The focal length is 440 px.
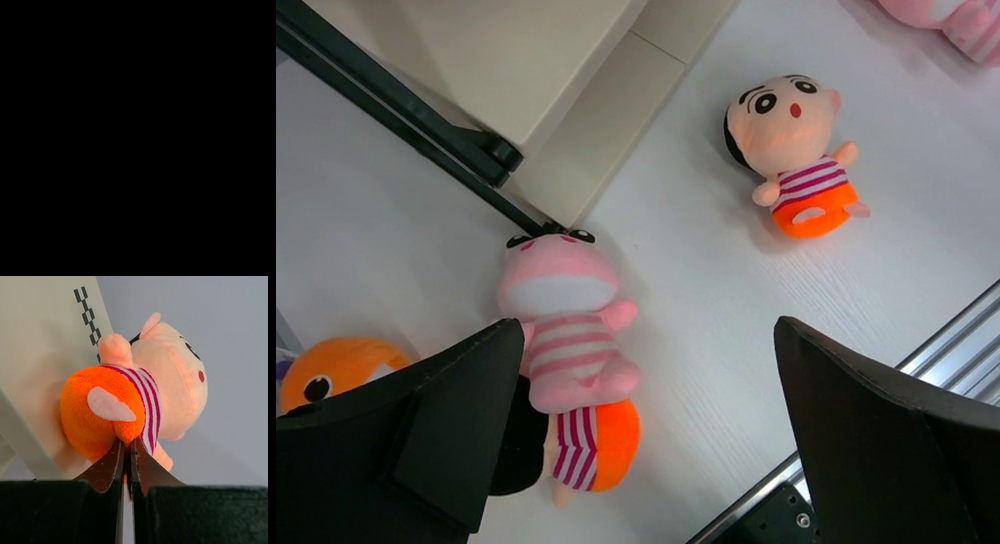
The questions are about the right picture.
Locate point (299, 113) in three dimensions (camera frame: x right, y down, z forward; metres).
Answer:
(-0.396, -0.183, 0.504)

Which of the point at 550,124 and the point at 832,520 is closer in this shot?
the point at 832,520

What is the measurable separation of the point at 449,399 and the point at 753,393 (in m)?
0.418

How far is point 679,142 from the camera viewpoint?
50.8 centimetres

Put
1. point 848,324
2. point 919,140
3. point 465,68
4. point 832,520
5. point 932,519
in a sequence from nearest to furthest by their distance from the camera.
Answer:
1. point 932,519
2. point 832,520
3. point 465,68
4. point 848,324
5. point 919,140

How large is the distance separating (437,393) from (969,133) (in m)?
0.631

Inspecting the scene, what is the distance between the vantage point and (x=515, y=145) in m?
0.267

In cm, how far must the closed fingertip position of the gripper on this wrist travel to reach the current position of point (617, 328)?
27.6

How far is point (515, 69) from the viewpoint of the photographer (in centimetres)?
26.9

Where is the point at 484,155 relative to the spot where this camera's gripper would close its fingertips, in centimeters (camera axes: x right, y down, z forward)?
(-9.5, -8.9, 11.2)

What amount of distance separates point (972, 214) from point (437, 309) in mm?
609

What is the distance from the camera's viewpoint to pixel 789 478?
18.03 inches

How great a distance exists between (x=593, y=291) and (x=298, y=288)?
0.335 m

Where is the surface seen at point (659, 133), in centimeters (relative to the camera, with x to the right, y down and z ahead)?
(1.7, -16.1, 50.9)

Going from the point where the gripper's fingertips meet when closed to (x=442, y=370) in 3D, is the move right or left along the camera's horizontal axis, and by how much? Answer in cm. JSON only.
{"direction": "left", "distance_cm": 4.5}

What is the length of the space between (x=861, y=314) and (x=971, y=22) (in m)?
0.338

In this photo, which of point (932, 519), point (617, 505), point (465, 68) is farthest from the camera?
point (617, 505)

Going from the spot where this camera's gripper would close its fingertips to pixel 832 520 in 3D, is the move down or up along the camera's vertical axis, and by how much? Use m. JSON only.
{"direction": "down", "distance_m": 0.039}

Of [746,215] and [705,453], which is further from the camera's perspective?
[746,215]

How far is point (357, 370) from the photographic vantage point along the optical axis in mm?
380

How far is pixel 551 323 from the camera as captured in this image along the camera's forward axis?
39.0 centimetres

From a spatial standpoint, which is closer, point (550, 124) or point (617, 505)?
point (550, 124)

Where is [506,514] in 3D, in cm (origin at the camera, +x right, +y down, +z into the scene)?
(-14.0, 24.5, 44.6)

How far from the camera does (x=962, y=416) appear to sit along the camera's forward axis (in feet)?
0.218

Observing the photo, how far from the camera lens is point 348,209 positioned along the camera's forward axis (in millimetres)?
489

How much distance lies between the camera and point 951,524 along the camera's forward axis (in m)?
0.065

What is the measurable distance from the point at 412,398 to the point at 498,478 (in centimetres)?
33.2
